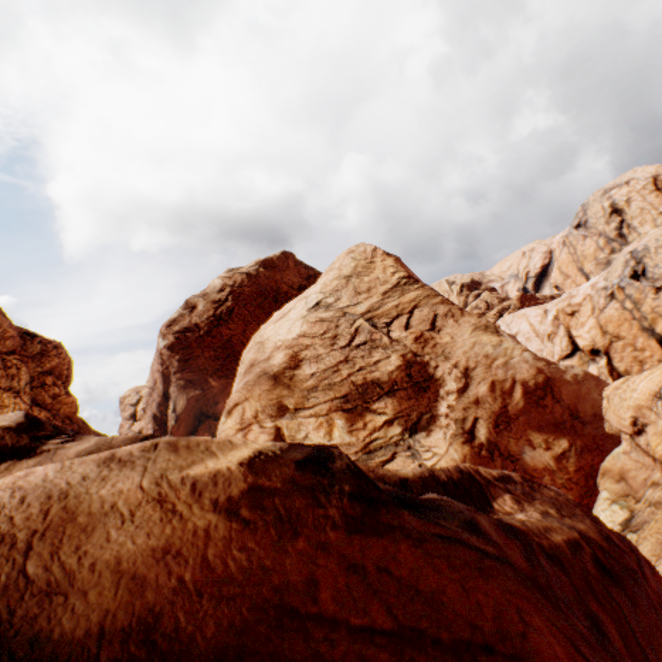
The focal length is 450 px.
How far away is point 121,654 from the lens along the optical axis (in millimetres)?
3653

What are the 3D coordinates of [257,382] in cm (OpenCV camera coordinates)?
(-518, 357, 3374)

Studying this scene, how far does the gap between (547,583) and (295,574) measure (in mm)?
4431

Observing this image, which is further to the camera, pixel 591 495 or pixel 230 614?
pixel 591 495

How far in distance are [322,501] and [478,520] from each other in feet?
10.9

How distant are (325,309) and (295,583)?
3461 centimetres

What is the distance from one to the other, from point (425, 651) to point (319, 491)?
1.61 metres

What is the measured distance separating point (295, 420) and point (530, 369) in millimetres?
15994

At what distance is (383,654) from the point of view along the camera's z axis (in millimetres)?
3987

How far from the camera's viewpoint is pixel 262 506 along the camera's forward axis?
4526 millimetres

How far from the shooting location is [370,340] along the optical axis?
109 ft

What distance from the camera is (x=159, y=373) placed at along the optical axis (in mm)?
53141

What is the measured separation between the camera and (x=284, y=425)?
3111cm

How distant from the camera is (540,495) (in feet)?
32.7

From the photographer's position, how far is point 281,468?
4831mm

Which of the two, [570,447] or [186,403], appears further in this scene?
[186,403]

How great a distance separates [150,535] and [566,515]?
817 cm

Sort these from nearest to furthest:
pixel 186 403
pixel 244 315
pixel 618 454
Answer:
1. pixel 618 454
2. pixel 186 403
3. pixel 244 315

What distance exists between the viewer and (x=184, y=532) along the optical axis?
169 inches

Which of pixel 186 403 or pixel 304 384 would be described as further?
pixel 186 403

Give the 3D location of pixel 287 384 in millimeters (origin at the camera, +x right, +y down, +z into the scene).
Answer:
(-2957, 3683, 32677)

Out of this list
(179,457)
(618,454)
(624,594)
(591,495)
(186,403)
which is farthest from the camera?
(186,403)

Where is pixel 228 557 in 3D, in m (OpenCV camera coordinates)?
(-0.86, 1.93, 4.17)
